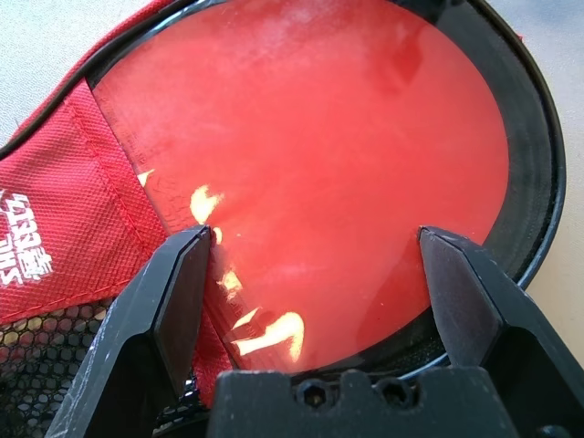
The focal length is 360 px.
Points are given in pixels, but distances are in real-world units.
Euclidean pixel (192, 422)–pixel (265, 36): 0.143 metres
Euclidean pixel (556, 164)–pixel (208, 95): 0.134 metres
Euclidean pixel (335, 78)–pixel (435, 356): 0.108 metres
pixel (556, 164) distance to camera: 0.133 metres
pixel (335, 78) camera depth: 0.144 metres
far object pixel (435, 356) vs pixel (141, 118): Pixel (141, 118)
